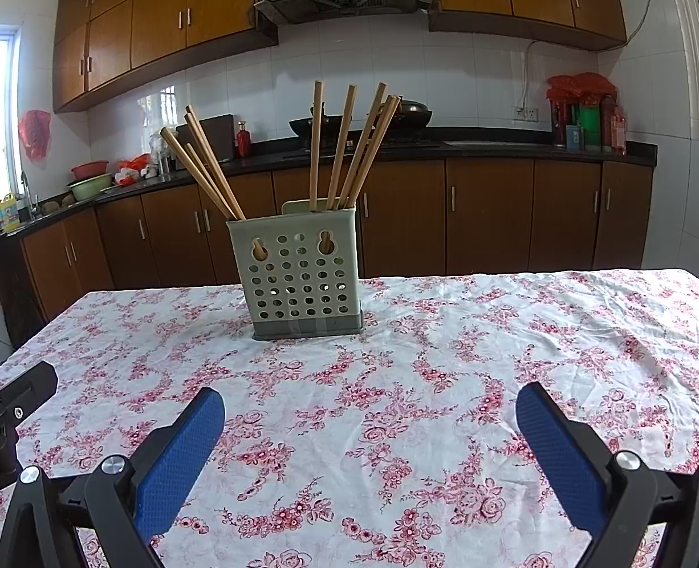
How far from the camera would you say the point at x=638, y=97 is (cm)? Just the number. 122.5
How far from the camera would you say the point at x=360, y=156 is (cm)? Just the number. 30.5
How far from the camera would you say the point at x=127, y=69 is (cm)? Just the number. 148.1
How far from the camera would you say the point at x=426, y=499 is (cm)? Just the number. 19.7
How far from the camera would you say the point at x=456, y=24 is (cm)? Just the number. 146.4
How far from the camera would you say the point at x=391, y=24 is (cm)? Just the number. 162.8
